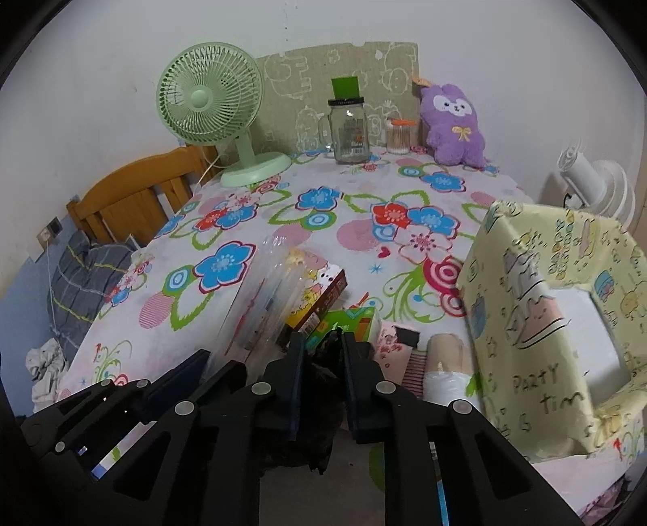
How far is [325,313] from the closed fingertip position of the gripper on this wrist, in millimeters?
55

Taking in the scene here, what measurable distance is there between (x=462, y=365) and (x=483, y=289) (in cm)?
5.5

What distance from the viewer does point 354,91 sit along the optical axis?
37.8 cm

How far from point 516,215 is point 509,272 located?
56 millimetres

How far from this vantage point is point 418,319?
0.650 feet

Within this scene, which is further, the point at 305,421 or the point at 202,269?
the point at 202,269

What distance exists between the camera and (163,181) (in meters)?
0.642

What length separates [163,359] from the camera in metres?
0.205

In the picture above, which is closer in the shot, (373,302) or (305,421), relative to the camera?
(305,421)

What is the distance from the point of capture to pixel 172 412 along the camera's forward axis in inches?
2.41

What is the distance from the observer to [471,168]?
0.411 m

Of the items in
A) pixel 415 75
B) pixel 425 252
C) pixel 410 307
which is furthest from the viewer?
pixel 415 75

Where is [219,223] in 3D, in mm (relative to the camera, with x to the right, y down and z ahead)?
(-168, -88, 379)

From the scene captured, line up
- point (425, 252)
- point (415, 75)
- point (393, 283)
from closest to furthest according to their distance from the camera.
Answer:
point (393, 283) → point (425, 252) → point (415, 75)

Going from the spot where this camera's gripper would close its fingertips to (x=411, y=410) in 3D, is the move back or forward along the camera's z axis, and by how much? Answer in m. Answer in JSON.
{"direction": "back", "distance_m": 0.064}

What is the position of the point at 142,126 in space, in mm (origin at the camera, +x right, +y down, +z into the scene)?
(-567, -476, 526)

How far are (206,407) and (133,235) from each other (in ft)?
3.509

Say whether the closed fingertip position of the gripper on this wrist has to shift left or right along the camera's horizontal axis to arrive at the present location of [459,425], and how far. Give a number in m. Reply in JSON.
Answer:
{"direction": "right", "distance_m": 0.040}

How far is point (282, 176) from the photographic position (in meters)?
0.482

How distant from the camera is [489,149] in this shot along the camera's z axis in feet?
1.643

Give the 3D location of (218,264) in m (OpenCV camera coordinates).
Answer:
(-0.130, -0.016, 0.297)

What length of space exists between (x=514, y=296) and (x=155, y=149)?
0.896m

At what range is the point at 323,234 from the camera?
305mm

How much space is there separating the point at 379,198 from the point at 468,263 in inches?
8.36

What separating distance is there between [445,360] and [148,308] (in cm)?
32.6

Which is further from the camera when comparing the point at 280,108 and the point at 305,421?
the point at 280,108

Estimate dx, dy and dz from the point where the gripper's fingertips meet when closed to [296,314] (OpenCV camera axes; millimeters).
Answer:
(-18, -12, 35)
